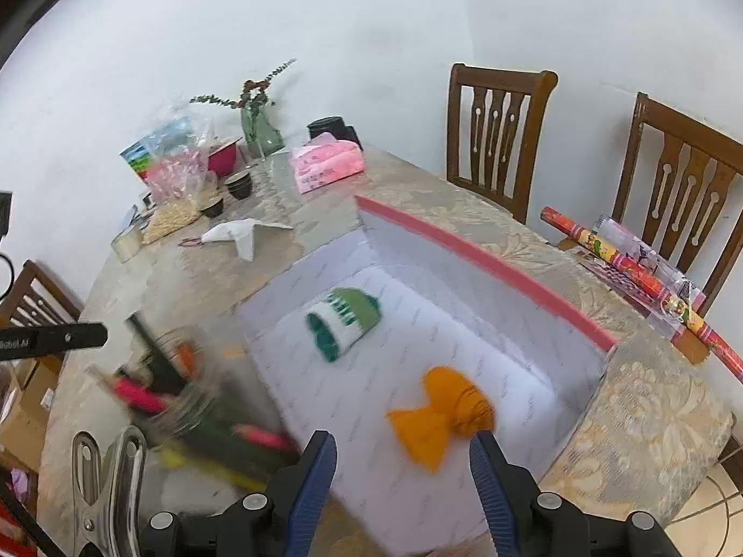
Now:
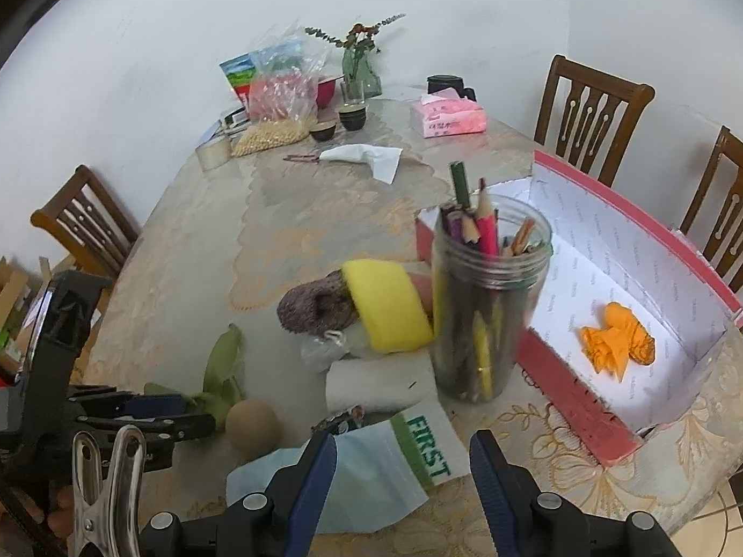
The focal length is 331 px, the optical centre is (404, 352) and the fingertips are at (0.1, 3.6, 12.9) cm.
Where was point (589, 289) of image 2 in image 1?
[426, 348]
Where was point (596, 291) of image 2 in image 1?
[435, 349]
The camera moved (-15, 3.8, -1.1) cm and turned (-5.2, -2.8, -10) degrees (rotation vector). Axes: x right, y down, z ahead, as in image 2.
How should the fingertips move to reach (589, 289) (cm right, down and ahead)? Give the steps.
In image 1: (426, 348)
Lens distortion: too large to triangulate
Estimated depth: about 28.9 cm
Right of the camera: about 18.4 cm
Down from the camera: about -6.3 cm
Offset = (right, down, depth) - fingertips = (18.4, -6.3, 28.9) - (0.1, 3.6, 12.9) = (18.3, -9.9, 16.0) cm
If I closed now, would that point be between the fingertips? no
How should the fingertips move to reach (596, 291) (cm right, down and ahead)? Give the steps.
In image 1: (435, 349)
Lens distortion: too large to triangulate
Estimated depth: about 28.7 cm
Right of the camera: about 19.2 cm
Down from the camera: about -6.2 cm
Offset = (right, down, depth) - fingertips = (19.2, -6.2, 28.7) - (0.1, 3.6, 12.9) = (19.1, -9.8, 15.8) cm
If I closed now, would that point be between the fingertips? no
